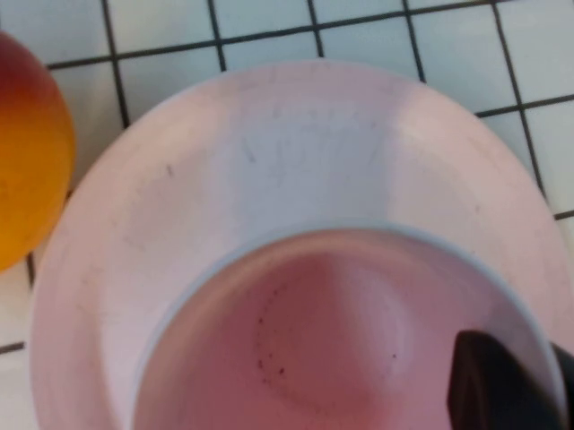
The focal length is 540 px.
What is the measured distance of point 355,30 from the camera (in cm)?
22.9

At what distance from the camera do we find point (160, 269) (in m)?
0.197

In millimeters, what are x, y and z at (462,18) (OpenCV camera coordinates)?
(78, -88, 235)

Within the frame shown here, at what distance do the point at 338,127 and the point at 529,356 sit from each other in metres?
0.127

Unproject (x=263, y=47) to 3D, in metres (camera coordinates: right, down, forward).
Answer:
(-0.007, -0.071, 0.222)

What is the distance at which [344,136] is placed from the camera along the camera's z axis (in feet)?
0.688

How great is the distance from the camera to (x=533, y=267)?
208mm

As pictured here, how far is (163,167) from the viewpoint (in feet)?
0.657

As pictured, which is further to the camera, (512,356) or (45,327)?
(45,327)

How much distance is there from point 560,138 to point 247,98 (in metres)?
0.136

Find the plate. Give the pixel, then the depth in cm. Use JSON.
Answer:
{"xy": [296, 144], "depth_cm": 20.8}

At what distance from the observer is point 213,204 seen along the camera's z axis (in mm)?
202

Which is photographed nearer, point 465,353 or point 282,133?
point 465,353

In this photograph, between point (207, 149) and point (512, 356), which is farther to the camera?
point (207, 149)

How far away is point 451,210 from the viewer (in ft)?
0.695

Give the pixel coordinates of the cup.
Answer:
(323,340)

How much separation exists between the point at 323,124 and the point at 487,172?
0.216ft

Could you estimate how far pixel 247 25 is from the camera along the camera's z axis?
221 mm

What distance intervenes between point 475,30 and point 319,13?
69 millimetres
